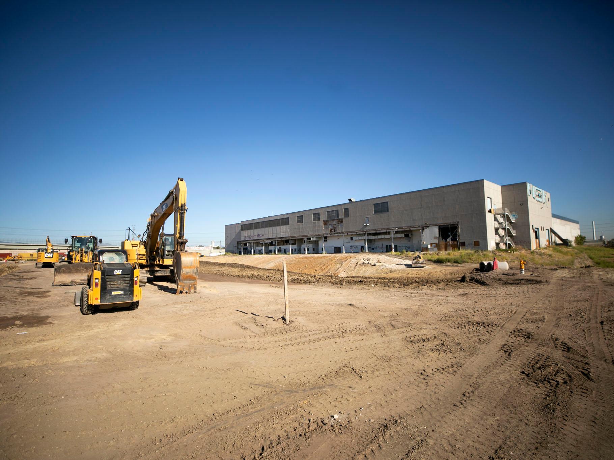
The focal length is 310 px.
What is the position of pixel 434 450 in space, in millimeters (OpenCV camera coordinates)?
(1543, 2685, 3789)

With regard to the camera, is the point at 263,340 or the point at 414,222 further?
the point at 414,222

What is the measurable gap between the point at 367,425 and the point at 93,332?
333 inches

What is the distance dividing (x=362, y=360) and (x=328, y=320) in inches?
140

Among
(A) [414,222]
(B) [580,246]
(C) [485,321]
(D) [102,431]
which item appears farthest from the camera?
(B) [580,246]

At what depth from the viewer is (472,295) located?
16.0 m

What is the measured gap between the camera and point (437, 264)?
1288 inches

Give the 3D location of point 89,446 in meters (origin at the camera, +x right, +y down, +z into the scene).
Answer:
(-2.69, 2.67, 3.70)

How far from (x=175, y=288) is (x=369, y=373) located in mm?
15058

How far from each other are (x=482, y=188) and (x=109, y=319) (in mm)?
45831

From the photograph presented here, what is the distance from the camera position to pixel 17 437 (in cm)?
381

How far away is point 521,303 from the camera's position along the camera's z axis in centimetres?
1341

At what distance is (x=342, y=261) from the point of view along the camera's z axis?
37256 mm

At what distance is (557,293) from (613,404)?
12.9 m

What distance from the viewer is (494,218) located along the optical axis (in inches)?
1769

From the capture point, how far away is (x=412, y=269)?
29450mm

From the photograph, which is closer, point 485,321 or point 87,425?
point 87,425

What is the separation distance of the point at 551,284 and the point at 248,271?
95.2 ft

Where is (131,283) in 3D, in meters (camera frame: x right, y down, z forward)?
(-6.76, 2.07, 11.56)

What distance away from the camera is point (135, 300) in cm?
1167

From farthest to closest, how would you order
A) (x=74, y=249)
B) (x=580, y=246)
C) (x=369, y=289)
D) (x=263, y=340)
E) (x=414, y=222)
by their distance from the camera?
(x=580, y=246) > (x=414, y=222) > (x=74, y=249) > (x=369, y=289) > (x=263, y=340)

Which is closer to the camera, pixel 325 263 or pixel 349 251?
pixel 325 263

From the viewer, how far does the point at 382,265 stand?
32.3 m
